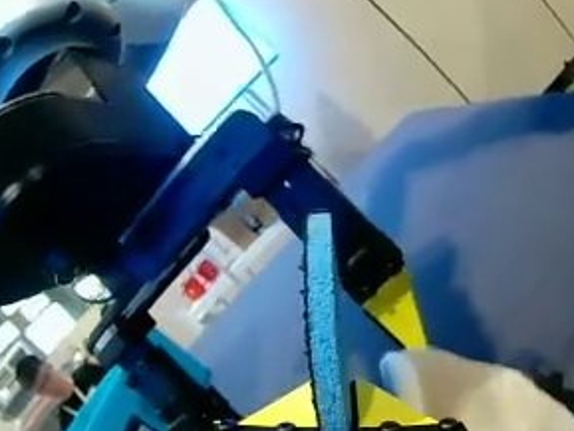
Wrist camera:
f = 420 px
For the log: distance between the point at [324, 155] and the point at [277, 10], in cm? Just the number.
78.6
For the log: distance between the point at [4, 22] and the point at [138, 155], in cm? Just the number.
9.3
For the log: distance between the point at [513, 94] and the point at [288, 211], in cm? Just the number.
230.3
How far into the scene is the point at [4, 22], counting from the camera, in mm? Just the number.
130
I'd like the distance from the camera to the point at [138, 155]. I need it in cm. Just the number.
12.4
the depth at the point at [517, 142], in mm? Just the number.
397
